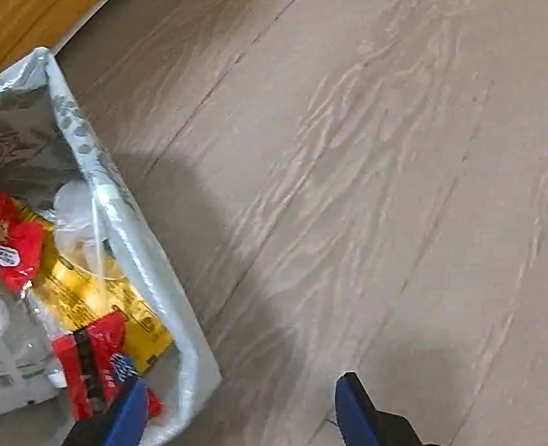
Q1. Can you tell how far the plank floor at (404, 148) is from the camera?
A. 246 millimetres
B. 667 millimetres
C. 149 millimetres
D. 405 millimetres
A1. D. 405 millimetres

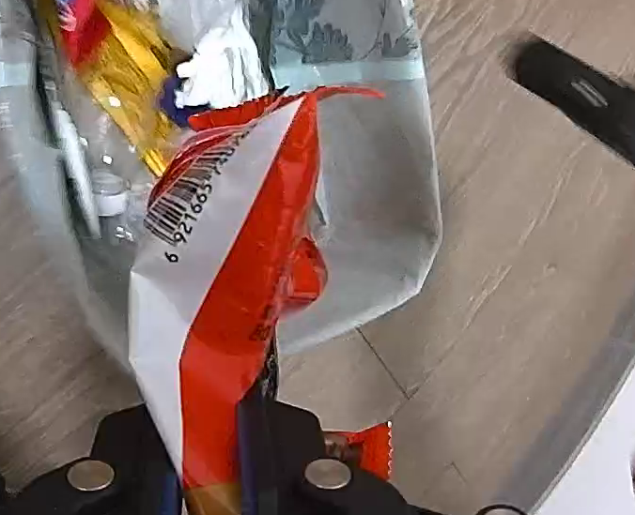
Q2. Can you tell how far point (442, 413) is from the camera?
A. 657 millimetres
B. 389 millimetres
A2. A. 657 millimetres

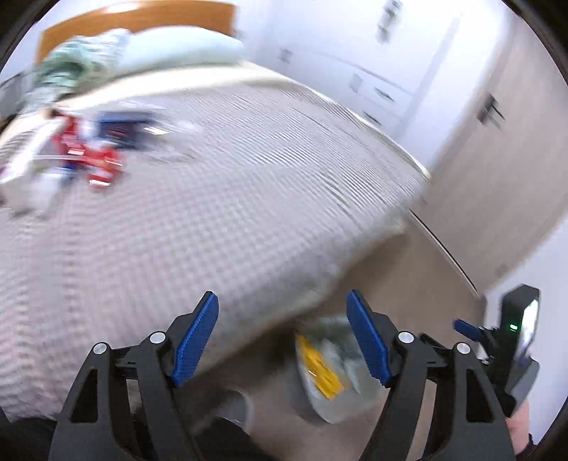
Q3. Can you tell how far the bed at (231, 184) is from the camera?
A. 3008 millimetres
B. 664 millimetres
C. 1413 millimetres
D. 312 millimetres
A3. D. 312 millimetres

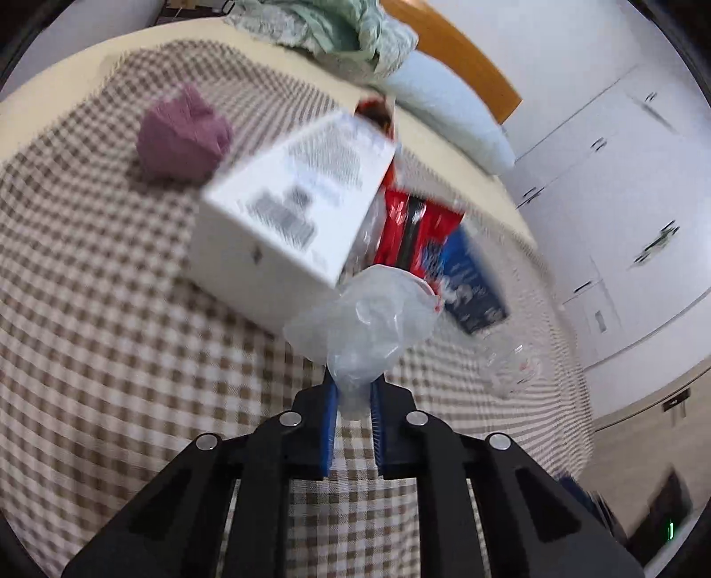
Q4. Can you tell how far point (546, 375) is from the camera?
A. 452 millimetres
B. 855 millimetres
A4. A. 452 millimetres

